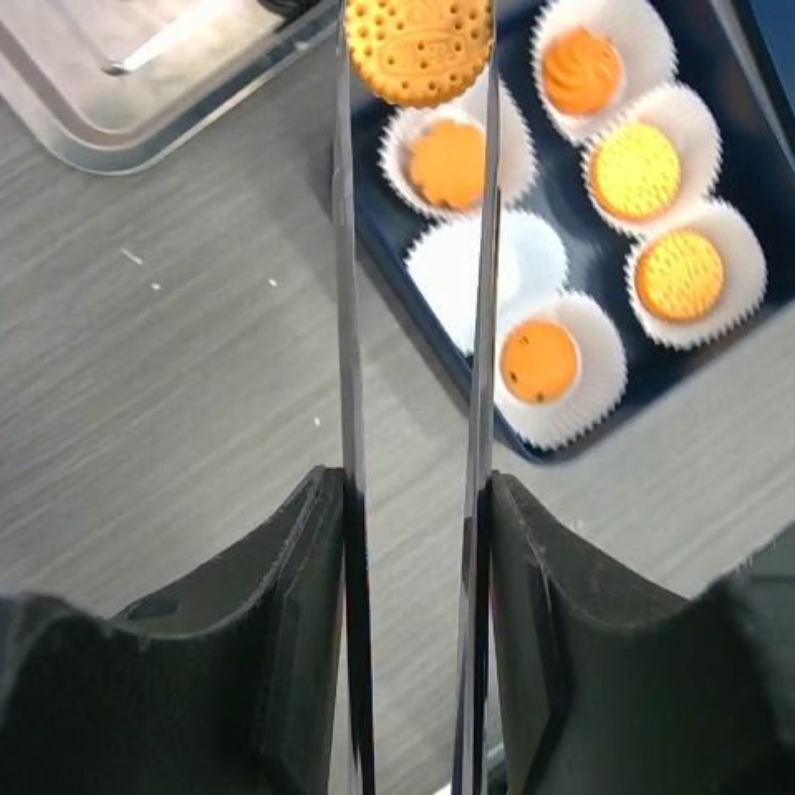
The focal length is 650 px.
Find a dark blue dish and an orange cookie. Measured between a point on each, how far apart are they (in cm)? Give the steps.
Dark blue dish: at (762, 186), depth ≈ 32.3 cm
Orange cookie: at (582, 62), depth ≈ 32.0 cm
Gap across the image ≈ 10.9 cm
Depth gap = 32.3 - 32.0 = 0.3 cm
Straight-line distance = √(gap across the image² + depth gap²) = √(10.9² + 0.3²) = 10.9 cm
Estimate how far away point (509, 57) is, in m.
0.32
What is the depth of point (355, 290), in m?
0.33
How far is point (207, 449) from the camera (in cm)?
32.7
